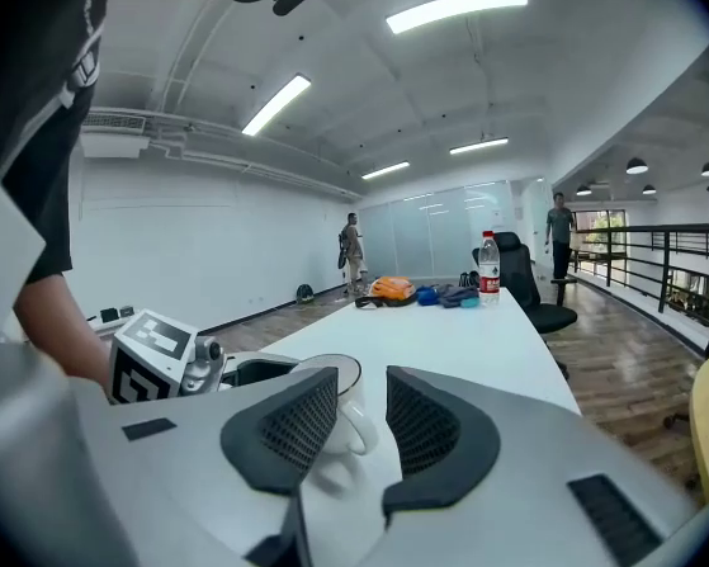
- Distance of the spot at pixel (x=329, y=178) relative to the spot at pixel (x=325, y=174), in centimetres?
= 16.1
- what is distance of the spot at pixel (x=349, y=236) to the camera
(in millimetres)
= 4181
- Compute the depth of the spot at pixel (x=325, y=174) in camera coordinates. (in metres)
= 4.586
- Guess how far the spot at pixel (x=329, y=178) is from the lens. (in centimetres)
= 471.3
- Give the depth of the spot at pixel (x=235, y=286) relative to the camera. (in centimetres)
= 327.6
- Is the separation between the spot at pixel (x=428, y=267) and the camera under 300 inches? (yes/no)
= yes
